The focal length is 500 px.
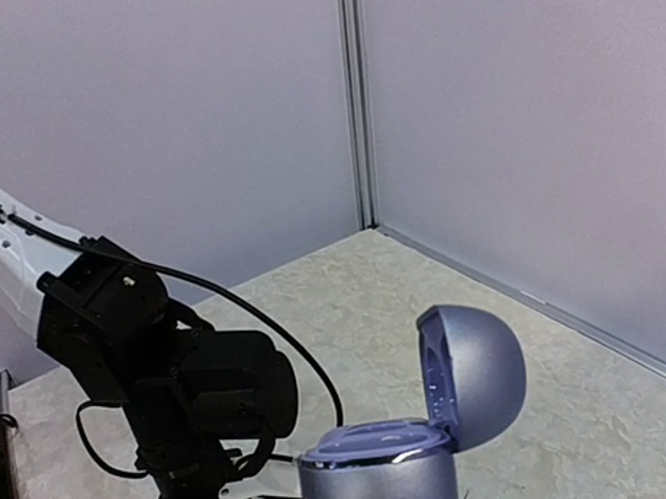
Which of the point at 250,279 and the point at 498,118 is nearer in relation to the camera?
the point at 498,118

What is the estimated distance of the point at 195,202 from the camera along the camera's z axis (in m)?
0.787

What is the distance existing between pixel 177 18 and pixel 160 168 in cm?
23.2

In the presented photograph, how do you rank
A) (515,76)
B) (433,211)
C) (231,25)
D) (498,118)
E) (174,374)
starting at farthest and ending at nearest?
(433,211)
(231,25)
(498,118)
(515,76)
(174,374)

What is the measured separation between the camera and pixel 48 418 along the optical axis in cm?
57.1

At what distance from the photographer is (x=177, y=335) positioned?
0.320 m

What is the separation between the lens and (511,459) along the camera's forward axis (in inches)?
17.48

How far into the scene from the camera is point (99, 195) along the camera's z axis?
69.1cm

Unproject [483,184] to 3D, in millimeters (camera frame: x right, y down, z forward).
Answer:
(223, -98, 711)

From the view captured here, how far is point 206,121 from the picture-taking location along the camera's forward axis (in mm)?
751

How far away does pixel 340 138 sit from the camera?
90.6cm

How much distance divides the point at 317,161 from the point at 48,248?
655 millimetres

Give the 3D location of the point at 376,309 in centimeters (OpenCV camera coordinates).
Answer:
(6.3, 8.7, 71.0)

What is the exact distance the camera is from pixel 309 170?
2.935ft

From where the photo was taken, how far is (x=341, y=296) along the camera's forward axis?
0.751 metres

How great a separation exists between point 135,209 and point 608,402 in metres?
0.710

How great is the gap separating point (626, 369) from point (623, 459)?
0.477ft

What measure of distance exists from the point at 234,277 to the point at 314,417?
0.398 m

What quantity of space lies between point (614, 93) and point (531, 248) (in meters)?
0.263

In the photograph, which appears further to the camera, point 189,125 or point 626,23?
point 189,125

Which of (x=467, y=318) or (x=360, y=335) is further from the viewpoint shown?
(x=360, y=335)

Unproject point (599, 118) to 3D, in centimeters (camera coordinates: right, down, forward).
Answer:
(31.0, -15.9, 51.1)

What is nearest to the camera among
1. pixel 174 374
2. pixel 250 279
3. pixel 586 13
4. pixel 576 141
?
pixel 174 374
